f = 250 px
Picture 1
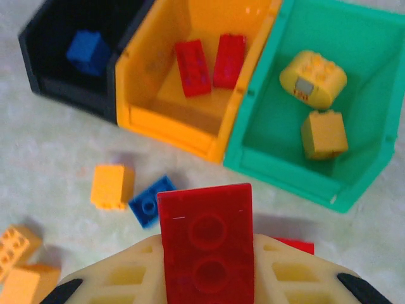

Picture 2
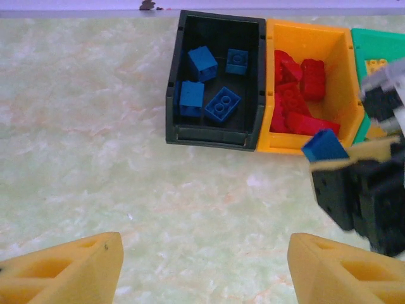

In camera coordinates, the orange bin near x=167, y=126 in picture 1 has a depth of 246 mm.
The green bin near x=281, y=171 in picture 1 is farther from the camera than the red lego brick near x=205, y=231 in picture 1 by 157 mm.
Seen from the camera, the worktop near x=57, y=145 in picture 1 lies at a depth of 299 mm.
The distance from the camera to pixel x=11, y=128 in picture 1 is 313 mm.
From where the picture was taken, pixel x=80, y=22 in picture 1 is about 306 mm away.
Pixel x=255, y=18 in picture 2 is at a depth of 344 mm.
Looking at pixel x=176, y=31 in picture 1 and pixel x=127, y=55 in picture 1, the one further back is pixel x=176, y=31 in picture 1.
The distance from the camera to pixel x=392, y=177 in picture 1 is 253 mm.
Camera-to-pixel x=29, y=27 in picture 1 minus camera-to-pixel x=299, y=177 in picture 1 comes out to 34 mm.
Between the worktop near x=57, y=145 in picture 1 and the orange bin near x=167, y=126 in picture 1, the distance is 154 mm.
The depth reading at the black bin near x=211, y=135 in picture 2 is 326 mm.
